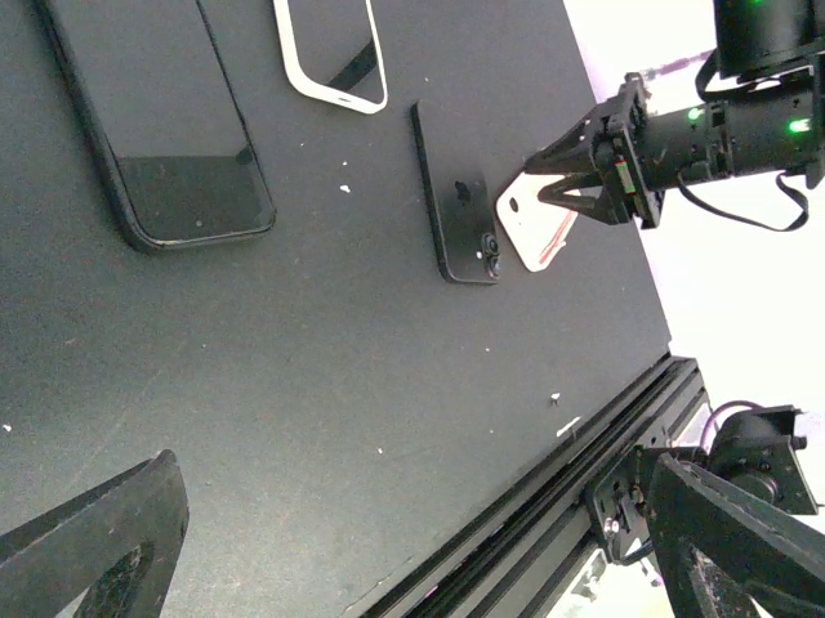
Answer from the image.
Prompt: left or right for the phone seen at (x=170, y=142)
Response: left

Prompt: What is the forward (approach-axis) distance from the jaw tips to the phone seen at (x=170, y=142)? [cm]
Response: 16.8

